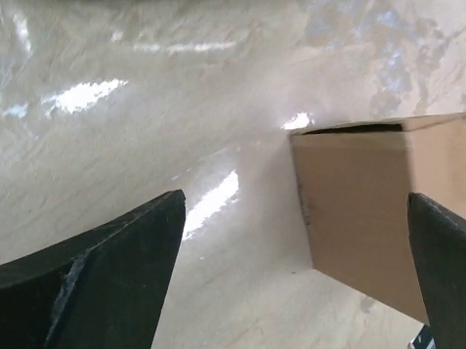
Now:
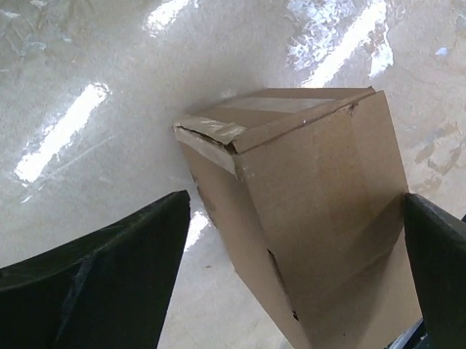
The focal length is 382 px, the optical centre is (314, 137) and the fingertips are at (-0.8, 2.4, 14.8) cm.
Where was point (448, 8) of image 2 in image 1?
[459, 101]
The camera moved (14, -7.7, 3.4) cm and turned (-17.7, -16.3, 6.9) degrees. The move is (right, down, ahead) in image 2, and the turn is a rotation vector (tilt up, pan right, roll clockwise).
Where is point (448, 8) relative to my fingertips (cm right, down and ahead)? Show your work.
Match in image 1: (459, 101)
Lens distortion: small
Corrected for the turn = (459, 101) rotated by (17.7, 16.3, -6.9) degrees = (612, -76)
Parallax in x = 612 - 448 = 164 px
Pixels from centre = 612 - 314 = 298 px
Depth = (focal length * move right - pixels from centre * move ahead) / parallax = (382 * 14 - 298 * 3.4) / 164 = (5348 - 1013.2) / 164 = 4334.8 / 164 = 26.4 cm
Right of the camera = (x - centre x) * depth / focal length = (448 - 314) * 26.4 / 382 = 9.3 cm
Down from the camera = (y - centre y) * depth / focal length = (8 - 137) * 26.4 / 382 = -8.9 cm
Offset = (right, down, depth) - fingertips = (9.3, -8.9, 26.4) - (-0.8, 2.4, 14.8) = (10.1, -11.3, 11.6) cm
Would the fingertips close on that exact spot? no
